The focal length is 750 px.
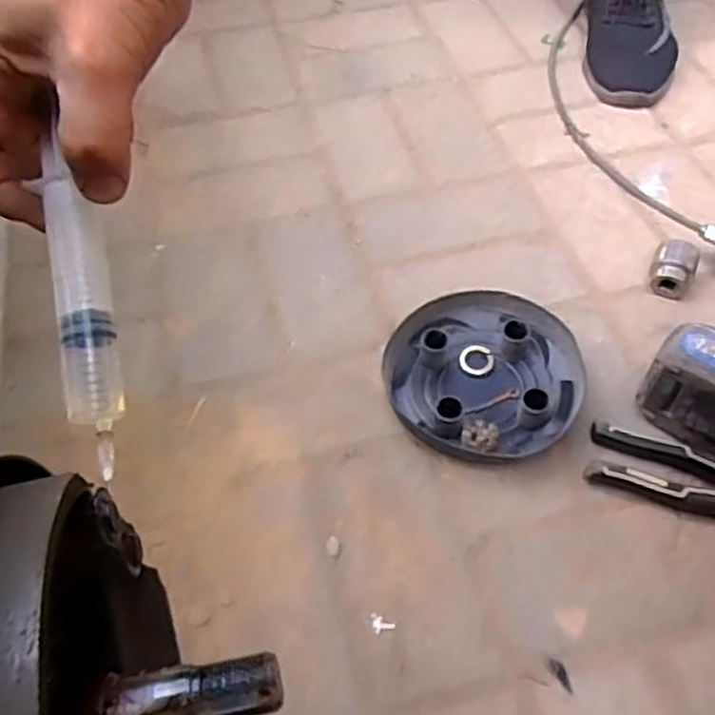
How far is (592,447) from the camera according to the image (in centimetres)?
60.8

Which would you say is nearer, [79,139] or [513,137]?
[79,139]

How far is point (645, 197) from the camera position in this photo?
2.591ft

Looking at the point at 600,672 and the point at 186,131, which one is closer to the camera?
the point at 600,672

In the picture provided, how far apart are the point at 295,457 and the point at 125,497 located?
0.445 ft

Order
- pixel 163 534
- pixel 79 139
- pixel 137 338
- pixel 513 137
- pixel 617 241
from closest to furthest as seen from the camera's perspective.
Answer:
pixel 79 139, pixel 163 534, pixel 137 338, pixel 617 241, pixel 513 137

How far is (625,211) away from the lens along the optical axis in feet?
2.572

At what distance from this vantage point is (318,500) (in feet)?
1.931

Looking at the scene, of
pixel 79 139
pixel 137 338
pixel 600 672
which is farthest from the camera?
pixel 137 338

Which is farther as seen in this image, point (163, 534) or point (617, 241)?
point (617, 241)

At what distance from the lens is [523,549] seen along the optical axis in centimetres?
56.1

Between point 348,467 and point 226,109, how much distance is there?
0.528 metres

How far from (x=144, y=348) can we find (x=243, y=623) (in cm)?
27.0

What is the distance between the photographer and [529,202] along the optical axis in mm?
798

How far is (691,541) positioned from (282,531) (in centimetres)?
30.9

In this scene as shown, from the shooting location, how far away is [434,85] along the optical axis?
3.171 feet

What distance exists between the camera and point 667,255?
695 millimetres

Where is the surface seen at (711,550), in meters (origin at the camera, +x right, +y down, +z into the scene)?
(0.265, 0.144, 0.561)

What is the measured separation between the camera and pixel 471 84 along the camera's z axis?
0.970 metres

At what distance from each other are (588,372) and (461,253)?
0.174 m

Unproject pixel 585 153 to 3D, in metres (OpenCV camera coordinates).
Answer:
(0.255, -0.229, 0.840)

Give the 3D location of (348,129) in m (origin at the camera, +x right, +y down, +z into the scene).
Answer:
(-0.011, -0.269, 0.886)

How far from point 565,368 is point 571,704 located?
10.71 inches
